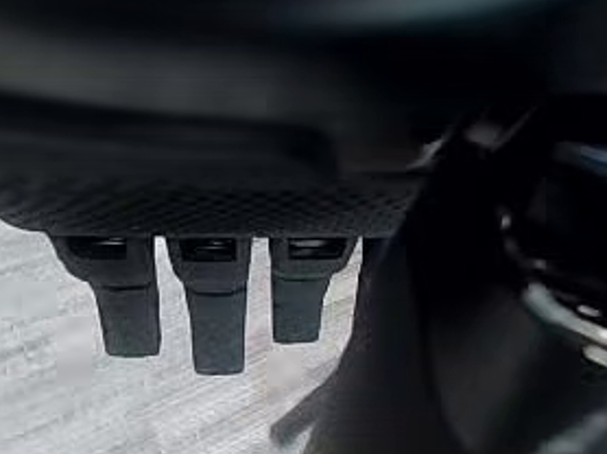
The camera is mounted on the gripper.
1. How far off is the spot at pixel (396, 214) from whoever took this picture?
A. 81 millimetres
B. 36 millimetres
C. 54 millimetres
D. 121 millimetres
A
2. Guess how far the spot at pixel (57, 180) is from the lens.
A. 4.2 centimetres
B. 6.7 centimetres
B
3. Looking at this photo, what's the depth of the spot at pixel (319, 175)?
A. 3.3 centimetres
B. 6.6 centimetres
B
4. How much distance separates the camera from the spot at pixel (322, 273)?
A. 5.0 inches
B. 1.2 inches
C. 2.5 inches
A
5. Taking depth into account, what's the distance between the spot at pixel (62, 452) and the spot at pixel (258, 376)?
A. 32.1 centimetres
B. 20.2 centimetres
B
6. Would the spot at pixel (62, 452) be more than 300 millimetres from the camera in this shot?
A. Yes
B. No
A
